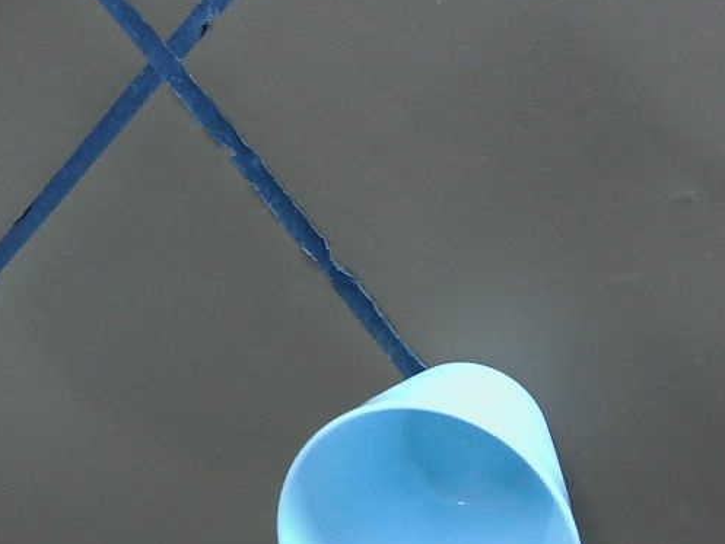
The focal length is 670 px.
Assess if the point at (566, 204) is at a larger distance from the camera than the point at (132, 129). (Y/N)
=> N.
